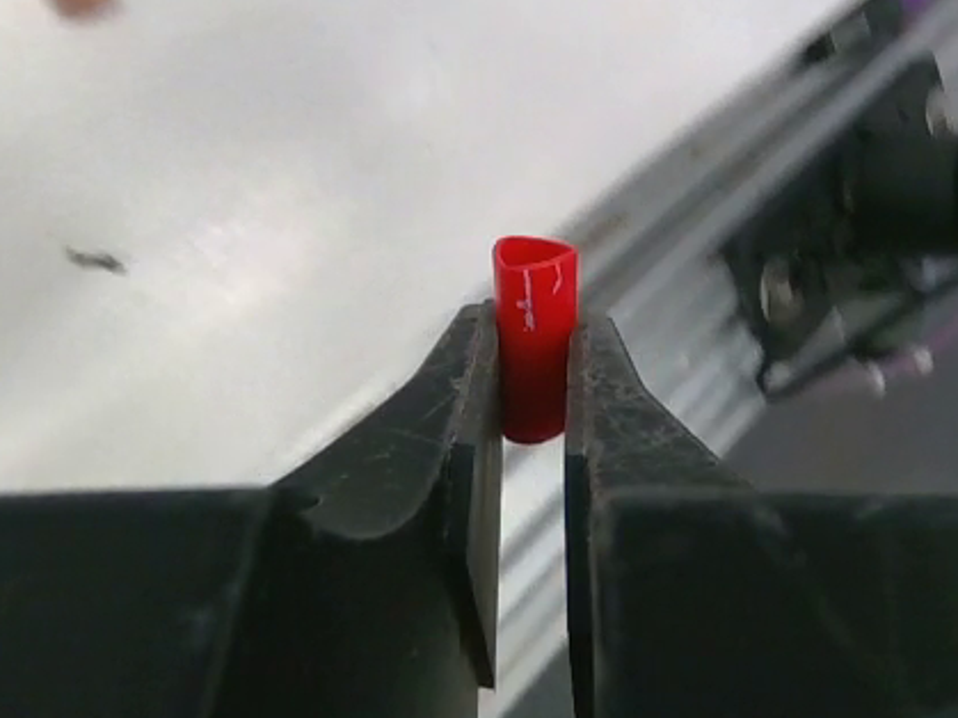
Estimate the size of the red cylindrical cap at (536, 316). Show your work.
Real size ≈ 3.1 cm
Opposite edges: (536, 238), (536, 442)
Size in the image = 442 - 238 = 204 px
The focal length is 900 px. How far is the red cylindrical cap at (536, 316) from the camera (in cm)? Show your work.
Distance = focal length × real size / size in the image = 900 × 3.1 / 204 = 13.7 cm
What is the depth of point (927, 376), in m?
0.52
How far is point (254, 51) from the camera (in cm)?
24.0
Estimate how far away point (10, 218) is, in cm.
20.2
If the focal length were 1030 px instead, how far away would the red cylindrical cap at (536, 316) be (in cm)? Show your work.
Distance = focal length × real size / size in the image = 1030 × 3.1 / 204 = 15.7 cm
